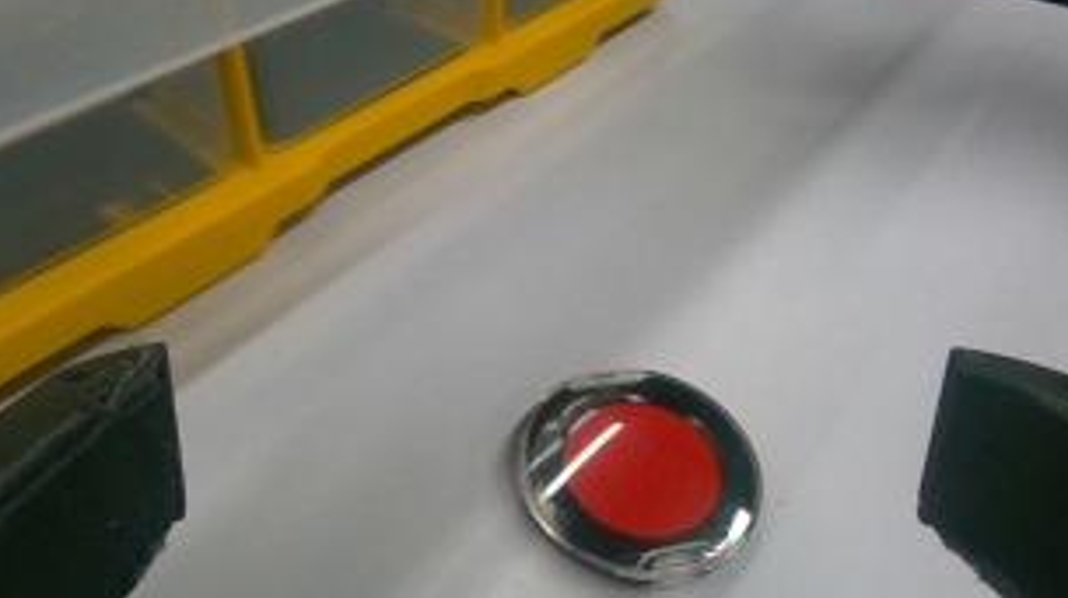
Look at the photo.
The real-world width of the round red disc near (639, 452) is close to 0.04 metres.
